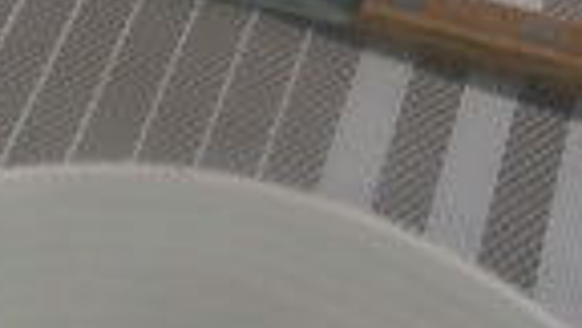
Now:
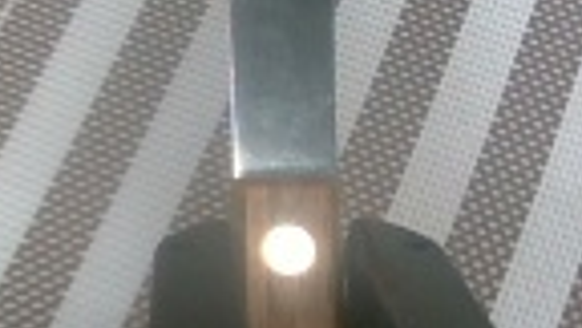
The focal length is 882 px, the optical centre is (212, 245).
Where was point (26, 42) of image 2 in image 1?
out of view
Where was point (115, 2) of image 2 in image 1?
out of view
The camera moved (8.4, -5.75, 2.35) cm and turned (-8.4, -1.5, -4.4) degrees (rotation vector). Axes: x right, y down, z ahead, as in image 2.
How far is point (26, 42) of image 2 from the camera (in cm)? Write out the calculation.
In image 1: out of view, so can't triangulate
Depth by eye ≈ 16.4 cm
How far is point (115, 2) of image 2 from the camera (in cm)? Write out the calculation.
In image 1: out of view, so can't triangulate
Depth by eye ≈ 16.5 cm
